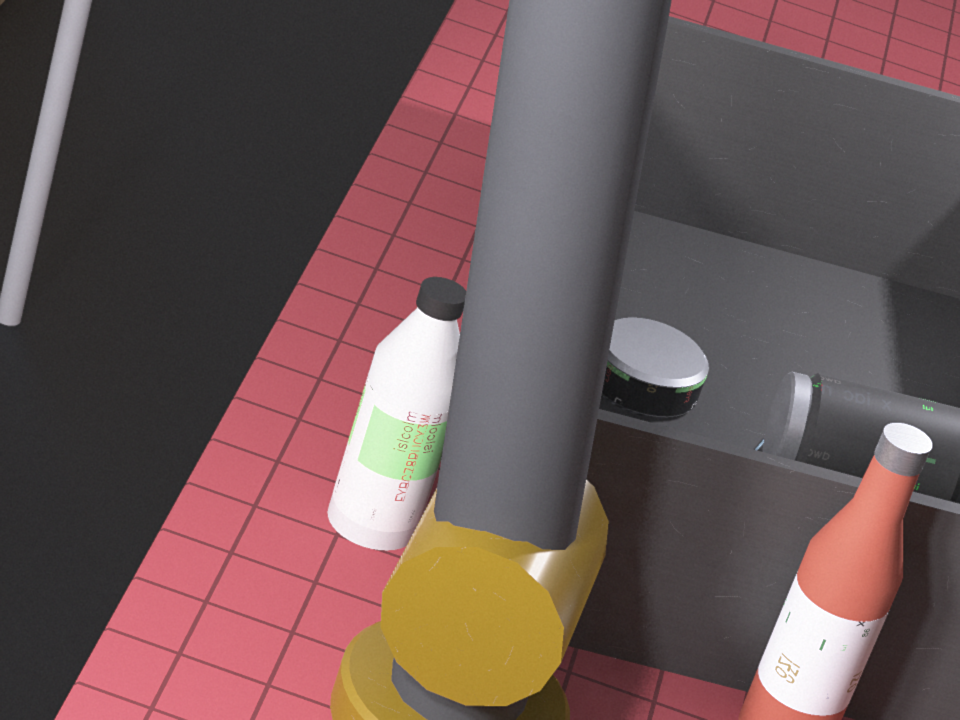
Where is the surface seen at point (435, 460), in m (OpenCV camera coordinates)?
(-0.028, 0.064, 1.884)

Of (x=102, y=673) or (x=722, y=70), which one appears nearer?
(x=102, y=673)

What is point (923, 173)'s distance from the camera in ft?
7.693

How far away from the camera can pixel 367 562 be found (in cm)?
189.2

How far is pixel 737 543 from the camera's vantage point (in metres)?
1.827

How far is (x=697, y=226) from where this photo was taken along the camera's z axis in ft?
7.814

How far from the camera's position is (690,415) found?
7.024 ft

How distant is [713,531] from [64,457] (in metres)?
1.482

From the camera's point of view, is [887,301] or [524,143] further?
[887,301]

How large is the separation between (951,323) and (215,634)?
2.656 ft

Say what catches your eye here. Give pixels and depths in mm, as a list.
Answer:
- jar (855, 427): 2036 mm
- bottle (841, 592): 1769 mm

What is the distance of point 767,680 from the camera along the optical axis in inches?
71.83

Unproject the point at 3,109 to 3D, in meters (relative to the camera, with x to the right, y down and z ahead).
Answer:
(-0.607, -0.319, 3.765)

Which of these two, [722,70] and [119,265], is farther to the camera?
[119,265]

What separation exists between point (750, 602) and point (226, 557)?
0.330 meters

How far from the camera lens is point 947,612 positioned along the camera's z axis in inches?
72.63

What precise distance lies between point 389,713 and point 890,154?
81.5cm

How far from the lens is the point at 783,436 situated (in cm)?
203.7
